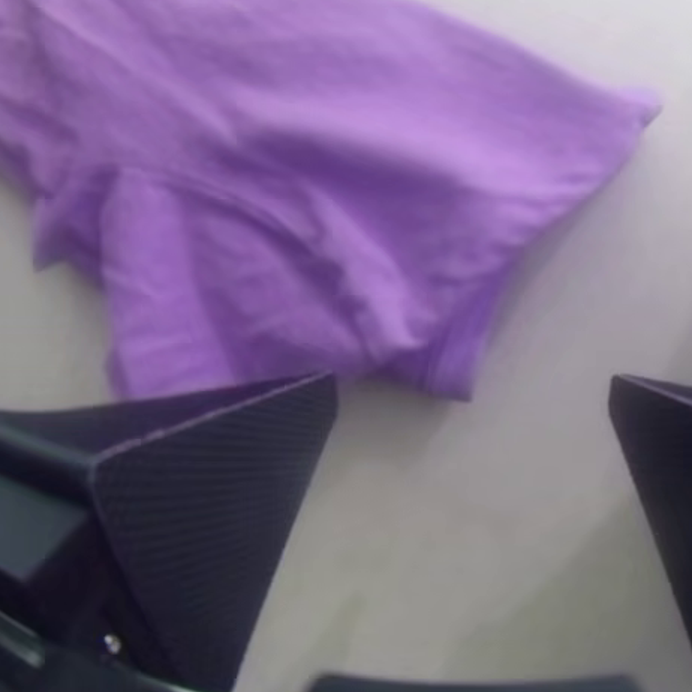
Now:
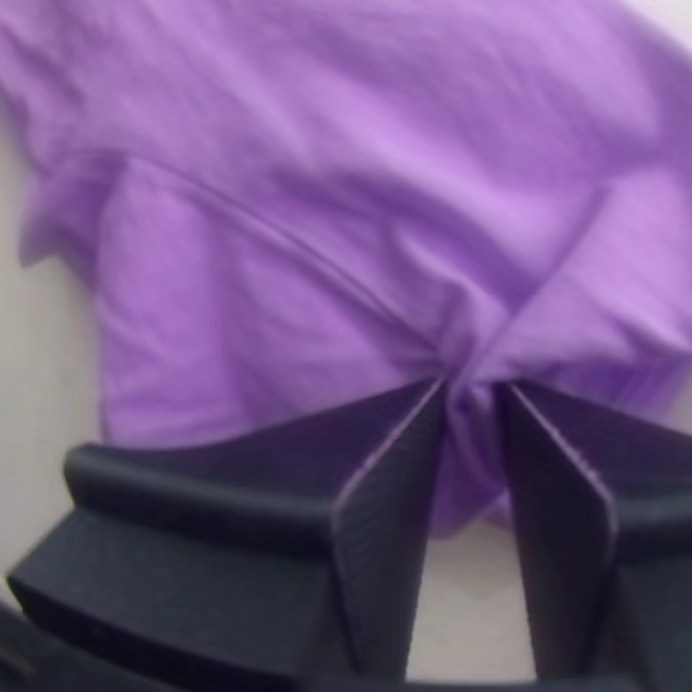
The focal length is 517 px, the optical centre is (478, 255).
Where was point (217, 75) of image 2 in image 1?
[177, 103]
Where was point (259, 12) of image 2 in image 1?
[200, 58]
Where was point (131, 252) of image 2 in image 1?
[130, 229]
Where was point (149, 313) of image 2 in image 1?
[146, 268]
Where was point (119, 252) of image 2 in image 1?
[121, 231]
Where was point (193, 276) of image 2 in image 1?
[175, 237]
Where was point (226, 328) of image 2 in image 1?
[199, 268]
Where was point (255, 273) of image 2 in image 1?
[215, 225]
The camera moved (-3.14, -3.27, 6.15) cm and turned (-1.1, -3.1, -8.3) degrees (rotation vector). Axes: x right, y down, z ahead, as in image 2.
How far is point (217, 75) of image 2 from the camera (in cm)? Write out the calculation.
In image 1: (177, 103)
Lens distortion: too large to triangulate
Estimated depth ≈ 12.6 cm
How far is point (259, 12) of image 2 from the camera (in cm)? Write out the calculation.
In image 1: (200, 58)
Lens distortion: too large to triangulate
Estimated depth ≈ 12.8 cm
